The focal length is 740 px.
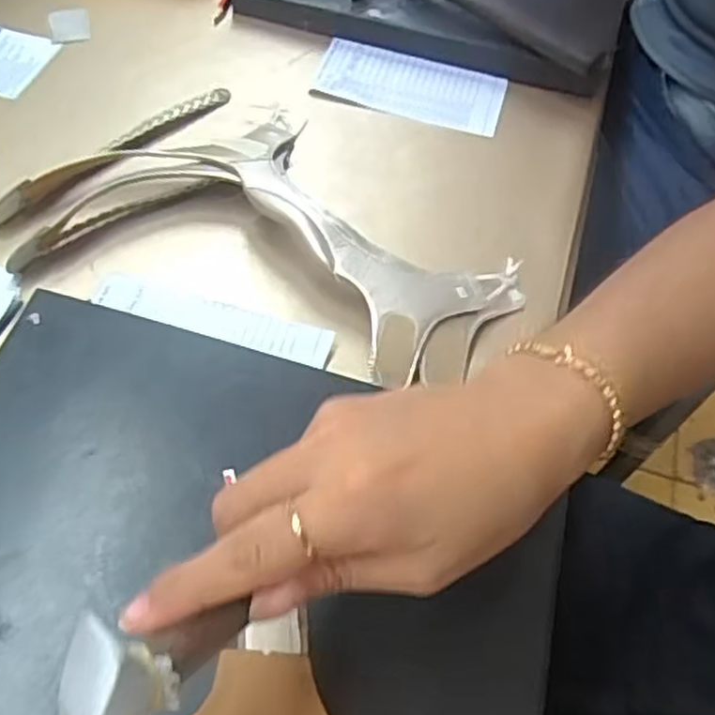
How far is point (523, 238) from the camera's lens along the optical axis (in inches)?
19.71

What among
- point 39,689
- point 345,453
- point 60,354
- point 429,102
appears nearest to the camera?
point 345,453

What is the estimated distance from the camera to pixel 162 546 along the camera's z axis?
0.33 m

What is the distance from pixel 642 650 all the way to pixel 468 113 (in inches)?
15.15

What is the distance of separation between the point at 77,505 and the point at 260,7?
436mm

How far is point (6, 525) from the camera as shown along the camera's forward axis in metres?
0.33

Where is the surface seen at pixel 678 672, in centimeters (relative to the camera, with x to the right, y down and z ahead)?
(16.7, 16.5, 39.5)

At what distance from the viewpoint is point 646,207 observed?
2.299 ft

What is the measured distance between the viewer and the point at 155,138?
0.51 metres

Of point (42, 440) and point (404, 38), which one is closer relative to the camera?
point (42, 440)

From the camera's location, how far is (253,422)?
0.37 m

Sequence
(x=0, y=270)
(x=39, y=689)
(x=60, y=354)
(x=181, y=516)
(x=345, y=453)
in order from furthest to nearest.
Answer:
(x=0, y=270), (x=60, y=354), (x=181, y=516), (x=39, y=689), (x=345, y=453)

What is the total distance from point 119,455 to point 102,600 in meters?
0.07

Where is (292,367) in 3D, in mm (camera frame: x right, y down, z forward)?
(-36, 5, 394)

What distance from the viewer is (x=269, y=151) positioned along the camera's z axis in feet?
1.62

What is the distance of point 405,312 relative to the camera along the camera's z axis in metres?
0.43

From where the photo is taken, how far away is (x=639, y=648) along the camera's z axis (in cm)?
41.8

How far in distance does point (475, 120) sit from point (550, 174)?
0.07 m

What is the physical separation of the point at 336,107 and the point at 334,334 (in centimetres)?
20.6

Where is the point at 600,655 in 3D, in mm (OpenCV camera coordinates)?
(140, 173, 434)

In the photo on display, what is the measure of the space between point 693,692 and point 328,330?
26.5 centimetres

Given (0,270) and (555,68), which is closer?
(0,270)

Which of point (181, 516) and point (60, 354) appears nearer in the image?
point (181, 516)
